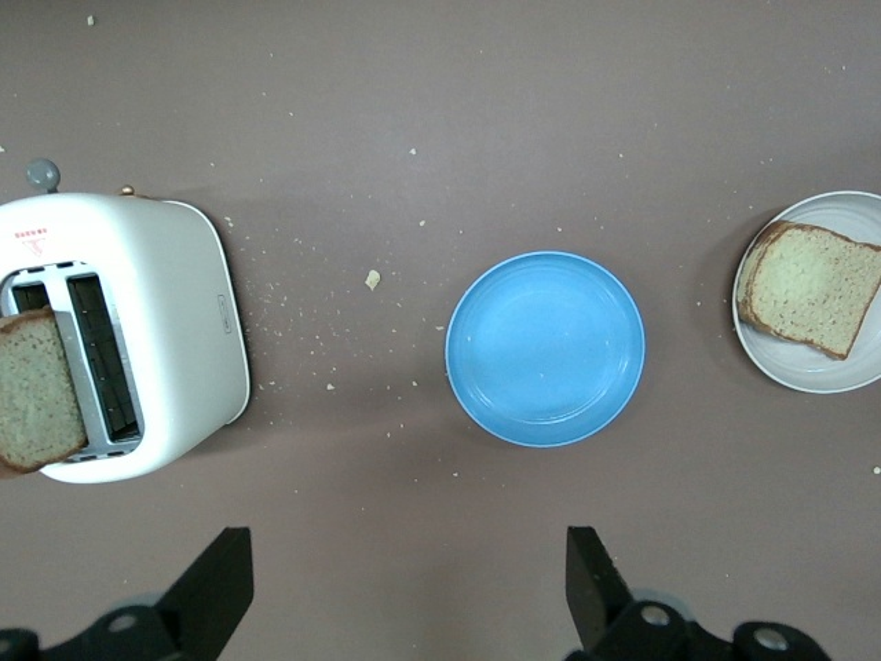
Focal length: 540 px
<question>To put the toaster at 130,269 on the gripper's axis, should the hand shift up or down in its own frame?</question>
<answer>up</answer>
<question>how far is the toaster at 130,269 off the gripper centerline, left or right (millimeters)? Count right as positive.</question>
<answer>-220</answer>
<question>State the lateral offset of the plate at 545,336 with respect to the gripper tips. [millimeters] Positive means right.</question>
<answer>113</answer>
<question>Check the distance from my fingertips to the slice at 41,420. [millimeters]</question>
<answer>348</answer>
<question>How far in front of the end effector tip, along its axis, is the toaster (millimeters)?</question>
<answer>231</answer>
